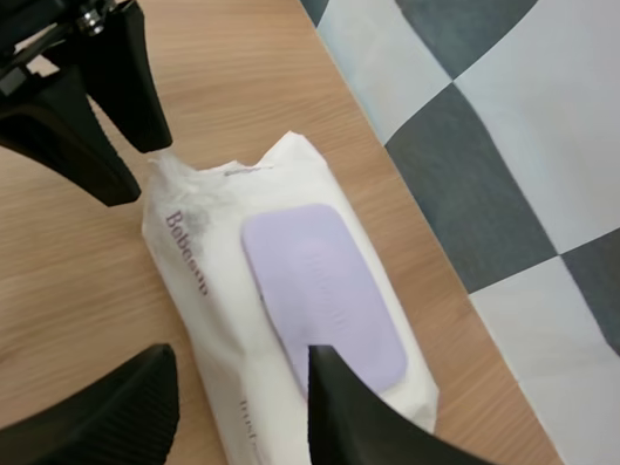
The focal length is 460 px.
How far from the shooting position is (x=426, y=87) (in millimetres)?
387

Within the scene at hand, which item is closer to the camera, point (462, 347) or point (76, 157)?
point (76, 157)

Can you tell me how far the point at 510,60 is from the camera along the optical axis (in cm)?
32.5

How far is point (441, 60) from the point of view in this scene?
0.369 meters

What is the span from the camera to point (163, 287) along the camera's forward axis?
276 mm

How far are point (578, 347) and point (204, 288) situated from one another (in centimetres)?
27.6

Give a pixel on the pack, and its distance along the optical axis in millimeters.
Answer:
(199, 293), 239 millimeters

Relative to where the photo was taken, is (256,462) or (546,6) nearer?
(256,462)

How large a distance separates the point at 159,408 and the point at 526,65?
12.61 inches

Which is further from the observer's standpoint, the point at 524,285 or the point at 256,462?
the point at 524,285

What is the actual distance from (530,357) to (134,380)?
35.5 cm

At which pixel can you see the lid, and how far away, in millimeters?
[322,293], 247 millimeters

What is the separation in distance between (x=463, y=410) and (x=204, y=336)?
0.215 m

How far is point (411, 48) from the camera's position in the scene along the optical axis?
15.28 inches

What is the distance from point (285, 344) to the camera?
22.4 centimetres

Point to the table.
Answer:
[36, 293]

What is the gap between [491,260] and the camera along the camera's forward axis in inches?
14.81

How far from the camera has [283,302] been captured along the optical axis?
0.231m

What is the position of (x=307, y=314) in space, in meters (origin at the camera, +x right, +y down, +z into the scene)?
(-0.001, 0.043, 0.236)

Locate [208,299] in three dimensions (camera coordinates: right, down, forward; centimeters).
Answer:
(-5.3, 3.5, 23.5)
